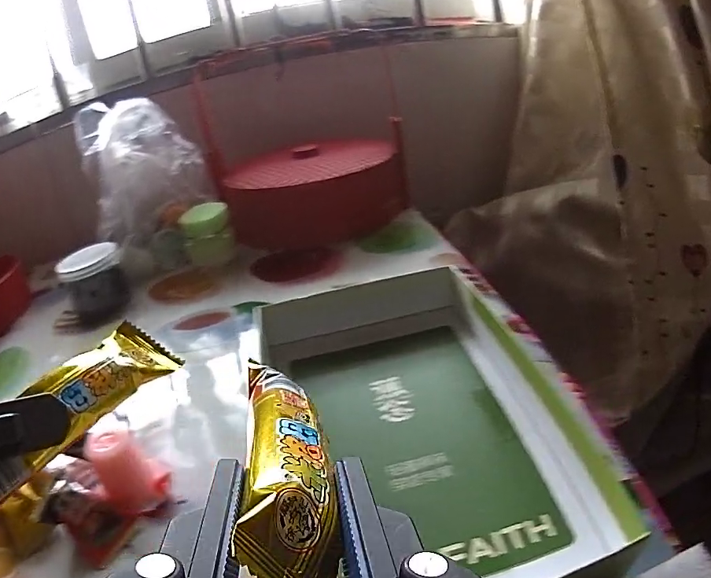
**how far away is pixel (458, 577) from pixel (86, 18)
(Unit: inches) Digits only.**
33.8

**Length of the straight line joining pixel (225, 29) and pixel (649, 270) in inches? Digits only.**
26.4

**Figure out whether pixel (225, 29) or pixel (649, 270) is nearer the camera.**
pixel (649, 270)

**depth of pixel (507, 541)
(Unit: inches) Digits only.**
7.5

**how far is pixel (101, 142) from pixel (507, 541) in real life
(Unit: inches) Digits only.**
21.9

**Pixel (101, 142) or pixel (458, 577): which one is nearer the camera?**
pixel (458, 577)

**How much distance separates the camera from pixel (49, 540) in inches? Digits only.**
8.3

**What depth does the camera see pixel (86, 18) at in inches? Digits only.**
24.0

